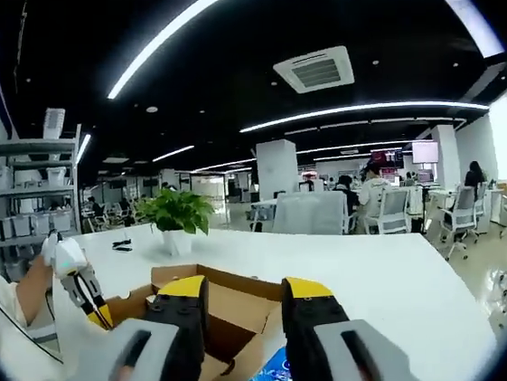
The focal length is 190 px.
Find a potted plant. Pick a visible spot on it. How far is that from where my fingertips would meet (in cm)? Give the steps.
Where the fingertips would meet: pixel (254, 270), depth ≈ 12.8 cm
Potted plant: pixel (171, 216), depth ≈ 81.2 cm
Forward = object depth - fingertip depth = 81.2 - 12.8 = 68.4 cm
Right of the fingertips ≈ -31.1 cm
Down from the fingertips ≈ 5.3 cm
Distance = √(forward² + right² + down²) = √(68.4² + (-31.1)² + 5.3²) = 75.3 cm
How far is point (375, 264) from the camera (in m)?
0.51
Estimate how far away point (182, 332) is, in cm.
5.6
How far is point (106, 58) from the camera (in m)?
1.47
